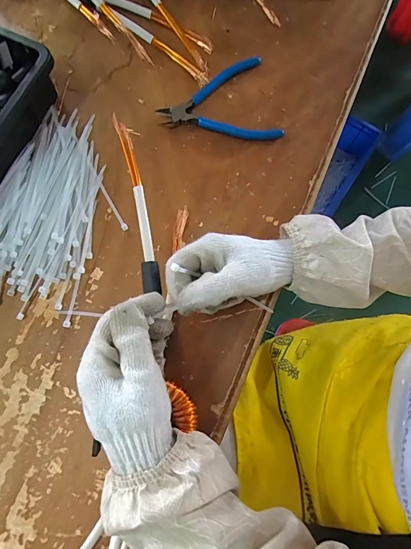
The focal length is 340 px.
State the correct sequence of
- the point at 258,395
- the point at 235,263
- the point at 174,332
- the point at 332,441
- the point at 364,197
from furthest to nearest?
the point at 364,197 > the point at 258,395 > the point at 332,441 > the point at 174,332 > the point at 235,263

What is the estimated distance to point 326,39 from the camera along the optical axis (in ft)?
1.48

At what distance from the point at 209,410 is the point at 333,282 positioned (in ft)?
0.59

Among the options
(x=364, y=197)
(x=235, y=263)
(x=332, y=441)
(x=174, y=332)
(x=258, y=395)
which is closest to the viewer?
(x=235, y=263)

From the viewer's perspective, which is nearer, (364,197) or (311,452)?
(311,452)

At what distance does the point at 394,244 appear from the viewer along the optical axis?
0.35m

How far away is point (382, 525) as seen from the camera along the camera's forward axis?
366mm

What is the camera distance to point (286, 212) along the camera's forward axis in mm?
400

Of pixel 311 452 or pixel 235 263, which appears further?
pixel 311 452

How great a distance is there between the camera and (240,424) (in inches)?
17.27

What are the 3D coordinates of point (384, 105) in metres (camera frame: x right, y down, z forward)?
(0.705, -0.666, 1.359)

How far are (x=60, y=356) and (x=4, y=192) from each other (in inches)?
7.65

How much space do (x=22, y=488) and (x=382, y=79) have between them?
5.122 ft

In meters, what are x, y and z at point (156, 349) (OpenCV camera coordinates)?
(-0.042, 0.064, 0.294)

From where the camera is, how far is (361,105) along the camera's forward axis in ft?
4.40

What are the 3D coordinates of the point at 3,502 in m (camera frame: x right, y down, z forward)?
(-0.196, 0.221, 0.335)

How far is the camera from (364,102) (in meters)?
1.33

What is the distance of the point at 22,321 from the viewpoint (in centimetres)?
37.2

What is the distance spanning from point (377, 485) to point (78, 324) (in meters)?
0.37

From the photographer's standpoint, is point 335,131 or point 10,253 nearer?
point 10,253

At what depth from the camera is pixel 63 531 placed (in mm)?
328

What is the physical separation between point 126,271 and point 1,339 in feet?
0.49

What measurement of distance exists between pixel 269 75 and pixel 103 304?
35.0 centimetres
